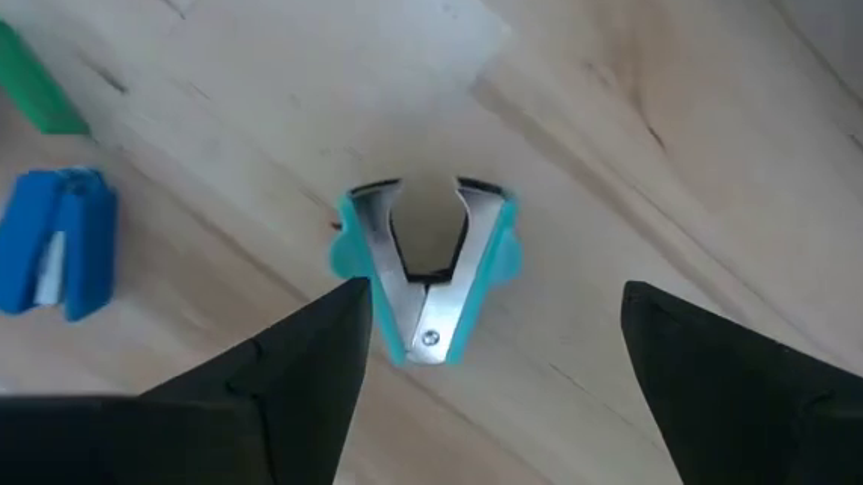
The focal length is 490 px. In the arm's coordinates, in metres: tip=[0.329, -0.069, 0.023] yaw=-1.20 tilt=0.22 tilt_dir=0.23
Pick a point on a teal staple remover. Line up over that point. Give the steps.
Teal staple remover: pixel (442, 310)
Spot straight below the gripper: (492, 277)
Gap right in the image ≈ -0.013 m
Gap up in the image ≈ -0.010 m
Image right, in the arm's axes = (cos(yaw), sin(yaw)) = (cos(-1.20), sin(-1.20)) = (0.362, -0.932)
Image up, in the arm's axes = (-sin(yaw), cos(yaw)) = (0.932, 0.362)
Move = gap right * image right + gap up * image up = -0.013 * (0.362, -0.932) + (-0.010) * (0.932, 0.362) = (-0.014, 0.008) m
New position = tip + move = (0.329, -0.069) + (-0.014, 0.008) = (0.315, -0.061) m
Distance to move = sqrt((-0.014)^2 + 0.008^2) = 0.016 m
Lined up before the move (within 0.02 m)? 0.016 < 0.02, so yes
